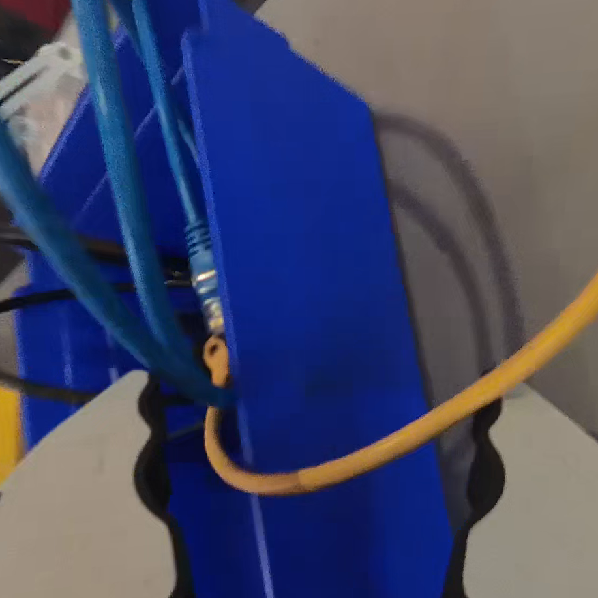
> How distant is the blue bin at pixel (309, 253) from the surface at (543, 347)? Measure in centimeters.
That's roughly 9.7 cm.
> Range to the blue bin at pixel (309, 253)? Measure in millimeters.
Somewhere near 194 mm.
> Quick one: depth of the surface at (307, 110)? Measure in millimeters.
The camera is 225 mm from the surface at (307, 110).
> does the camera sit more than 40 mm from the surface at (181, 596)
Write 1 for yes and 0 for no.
1
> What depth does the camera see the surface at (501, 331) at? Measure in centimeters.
I'd say 20.2 cm.
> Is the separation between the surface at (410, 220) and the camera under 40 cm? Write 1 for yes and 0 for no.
1
